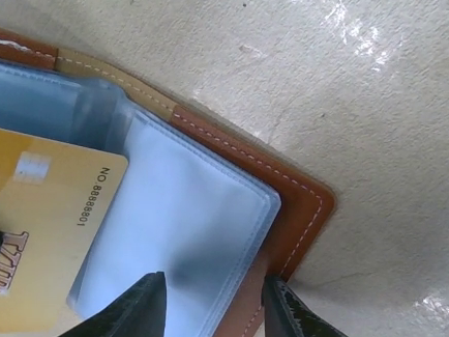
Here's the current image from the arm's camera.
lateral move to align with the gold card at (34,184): Left: 54 mm.
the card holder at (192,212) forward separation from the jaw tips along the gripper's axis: 15 mm.
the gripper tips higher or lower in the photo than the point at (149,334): Higher.
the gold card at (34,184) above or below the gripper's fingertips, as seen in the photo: Above.
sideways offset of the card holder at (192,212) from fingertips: Left: 6 mm.
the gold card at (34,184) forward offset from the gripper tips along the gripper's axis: 16 mm.
